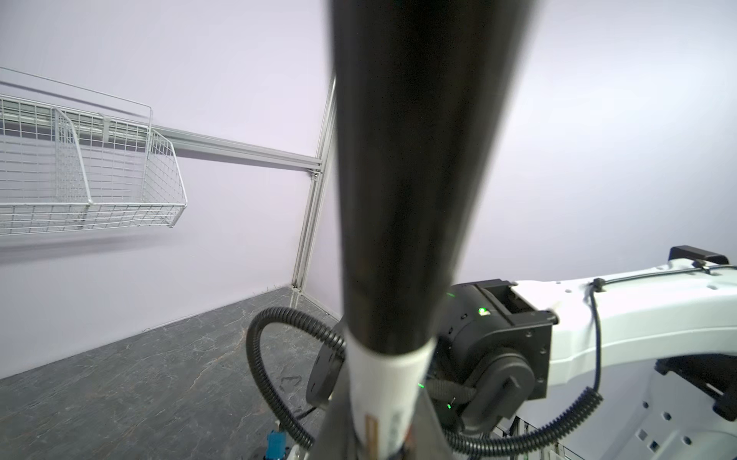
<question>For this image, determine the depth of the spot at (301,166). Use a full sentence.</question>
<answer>From the viewpoint of this photo, the spot at (301,166) is 77.4 cm away.</answer>
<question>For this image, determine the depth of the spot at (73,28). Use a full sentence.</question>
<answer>From the viewpoint of this photo, the spot at (73,28) is 36.6 cm away.</answer>
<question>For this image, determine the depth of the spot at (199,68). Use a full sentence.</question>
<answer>From the viewpoint of this photo, the spot at (199,68) is 50.0 cm away.</answer>
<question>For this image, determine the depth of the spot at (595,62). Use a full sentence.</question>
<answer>From the viewpoint of this photo, the spot at (595,62) is 52.5 cm away.</answer>
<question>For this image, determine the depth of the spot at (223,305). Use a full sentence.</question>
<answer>From the viewpoint of this photo, the spot at (223,305) is 69.1 cm away.</answer>
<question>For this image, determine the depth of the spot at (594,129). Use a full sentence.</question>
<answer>From the viewpoint of this photo, the spot at (594,129) is 53.3 cm away.</answer>
